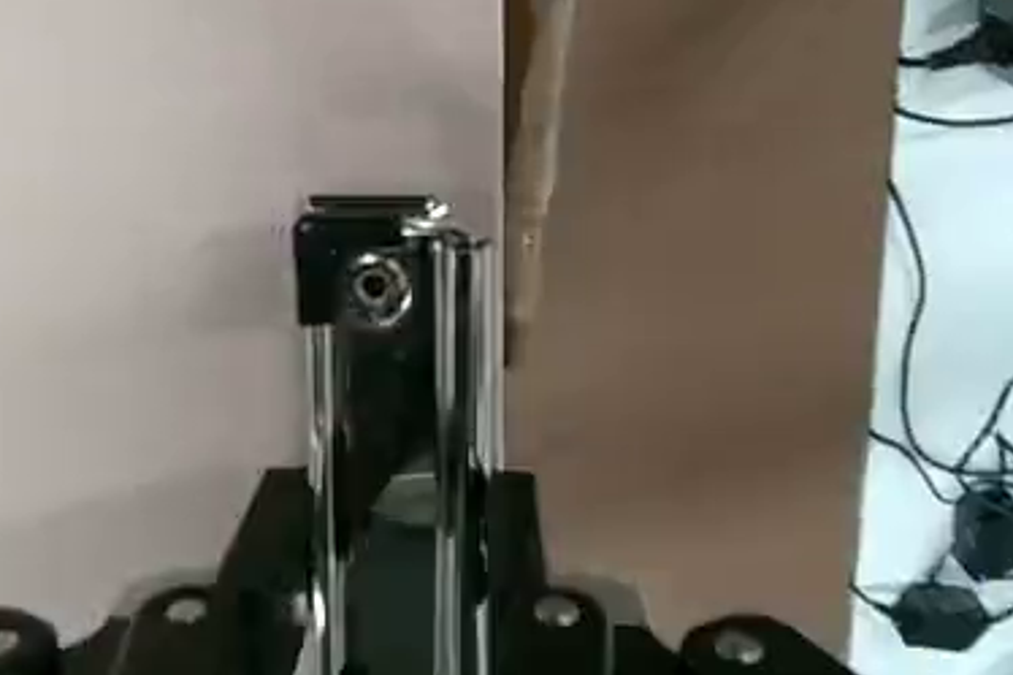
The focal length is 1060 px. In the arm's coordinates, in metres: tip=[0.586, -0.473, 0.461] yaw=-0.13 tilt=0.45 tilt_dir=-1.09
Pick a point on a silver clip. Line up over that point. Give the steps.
Silver clip: at (380, 456)
Going straight down, the gripper lands at: (404, 526)
Offset right in the image ≈ -0.003 m
Offset up in the image ≈ 0.018 m
Image right, in the arm's axes = (cos(yaw), sin(yaw)) = (cos(-0.13), sin(-0.13)) = (0.992, -0.130)
Image up, in the arm's axes = (-sin(yaw), cos(yaw)) = (0.130, 0.992)
Move = offset right × image right + offset up × image up = -0.003 × (0.992, -0.130) + 0.018 × (0.130, 0.992) = (-0.001, 0.018) m
Target = tip + move = (0.586, -0.473) + (-0.001, 0.018) = (0.585, -0.455) m
Length of the move = √((-0.001)² + 0.018²) = 0.018 m
Already lined up (within 0.02 m)? 0.018 < 0.02, so yes
